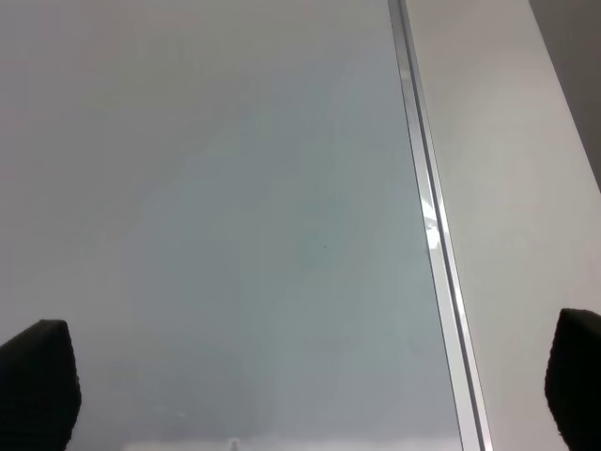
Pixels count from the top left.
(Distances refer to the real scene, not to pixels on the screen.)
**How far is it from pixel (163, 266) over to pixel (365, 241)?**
0.155 meters

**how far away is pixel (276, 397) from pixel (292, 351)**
0.033 meters

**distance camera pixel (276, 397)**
0.376 meters

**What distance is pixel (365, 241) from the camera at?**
0.446 meters

